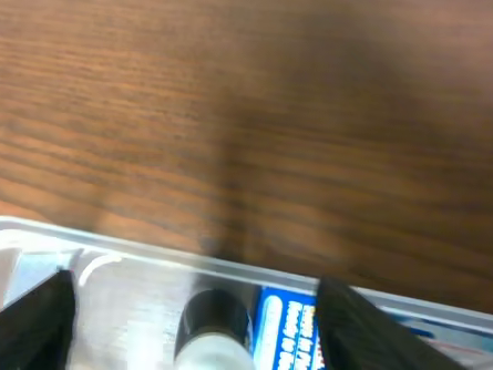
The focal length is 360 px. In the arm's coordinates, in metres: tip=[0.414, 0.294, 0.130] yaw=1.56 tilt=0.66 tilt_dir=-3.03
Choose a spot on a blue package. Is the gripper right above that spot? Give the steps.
Blue package: pixel (285, 348)
Going straight down, the gripper lands at: (216, 273)
Gap right in the image ≈ 0.036 m
Gap up in the image ≈ -0.036 m
Image right, in the arm's axes = (cos(yaw), sin(yaw)) = (cos(1.56), sin(1.56)) = (0.011, 1.000)
Image up, in the arm's axes = (-sin(yaw), cos(yaw)) = (-1.000, 0.011)
Move = gap right · image right + gap up · image up = 0.036 · (0.011, 1.000) + (-0.036) · (-1.000, 0.011) = (0.036, 0.036) m
Goal = tip + move = (0.414, 0.294) + (0.036, 0.036) = (0.450, 0.330) m
Distance to move = √(0.036² + 0.036²) = 0.051 m
Lined up (within 0.02 m)? 0.051 ≥ 0.02, so no
